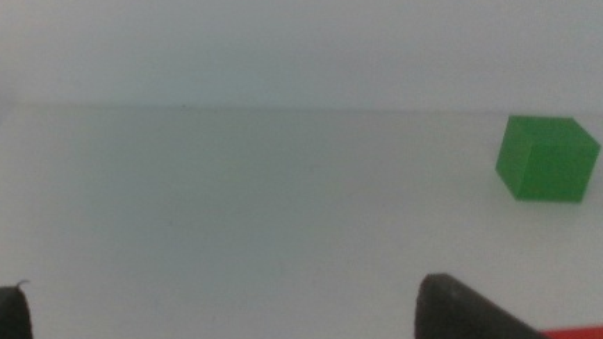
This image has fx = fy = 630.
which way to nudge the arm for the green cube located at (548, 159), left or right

right

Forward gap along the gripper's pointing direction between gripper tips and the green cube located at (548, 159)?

33.6 centimetres

